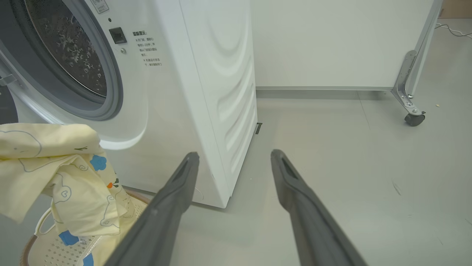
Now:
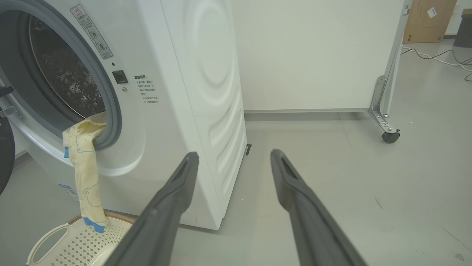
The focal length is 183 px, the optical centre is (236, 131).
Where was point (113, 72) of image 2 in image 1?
[110, 30]
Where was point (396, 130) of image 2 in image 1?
[422, 113]
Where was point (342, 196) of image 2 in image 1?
[358, 180]
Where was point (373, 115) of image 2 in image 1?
[397, 95]
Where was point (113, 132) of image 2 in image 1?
[114, 103]
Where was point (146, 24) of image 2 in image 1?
out of view
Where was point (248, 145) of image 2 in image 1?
[259, 123]
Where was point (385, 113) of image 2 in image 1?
[409, 94]
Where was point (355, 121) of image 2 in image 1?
[376, 101]
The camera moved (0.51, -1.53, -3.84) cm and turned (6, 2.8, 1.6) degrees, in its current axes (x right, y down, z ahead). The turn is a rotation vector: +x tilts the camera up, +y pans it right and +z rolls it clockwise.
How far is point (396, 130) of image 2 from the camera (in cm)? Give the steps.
In image 1: (422, 113)
Lens distortion: too large to triangulate
Depth ~ 76.1 cm
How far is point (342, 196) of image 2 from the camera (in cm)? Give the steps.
In image 1: (358, 180)
Lens distortion: small
Corrected for the turn = (358, 180) rotated by (-6, -2.8, -1.6) degrees = (351, 196)
Parallax in x = 351 - 342 = 9 px, too small to triangulate
Depth ~ 59.9 cm
